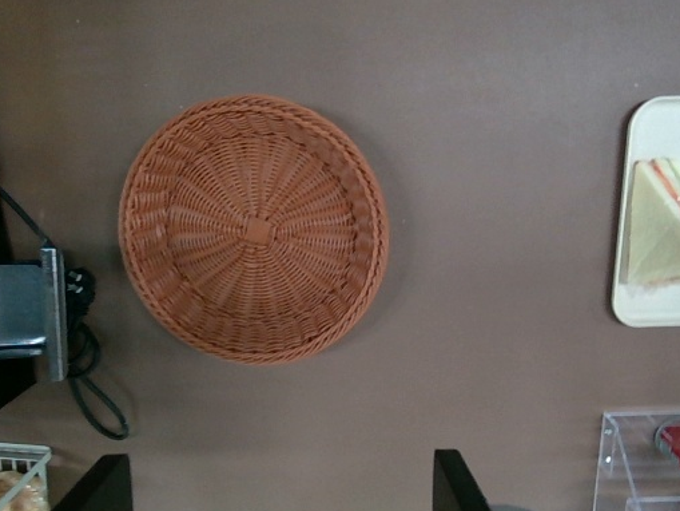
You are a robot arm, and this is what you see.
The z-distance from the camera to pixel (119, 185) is 61 centimeters.
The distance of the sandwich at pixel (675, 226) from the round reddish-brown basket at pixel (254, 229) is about 49 centimeters.
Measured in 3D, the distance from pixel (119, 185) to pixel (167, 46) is 16 centimeters.
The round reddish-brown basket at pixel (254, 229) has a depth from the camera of 60 centimeters.
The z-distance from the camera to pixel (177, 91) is 59 centimeters.
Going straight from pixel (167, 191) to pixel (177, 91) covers 11 centimeters.
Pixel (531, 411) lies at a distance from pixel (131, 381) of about 51 centimeters.
